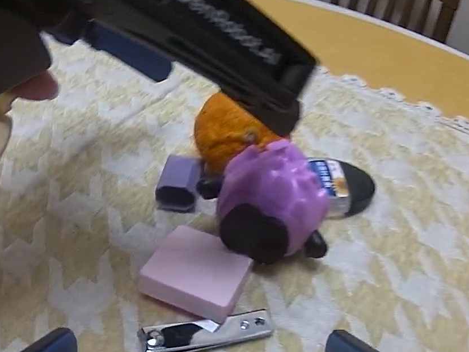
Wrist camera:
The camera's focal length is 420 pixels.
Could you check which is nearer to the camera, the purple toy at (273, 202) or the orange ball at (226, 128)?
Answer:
The closer one is the purple toy.
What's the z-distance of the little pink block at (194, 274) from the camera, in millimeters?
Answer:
About 185mm from the camera.
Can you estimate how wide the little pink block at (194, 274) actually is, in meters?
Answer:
About 0.043m.
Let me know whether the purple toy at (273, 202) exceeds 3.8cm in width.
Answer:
yep
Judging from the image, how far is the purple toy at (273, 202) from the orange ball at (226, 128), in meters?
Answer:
That's roughly 0.053m.
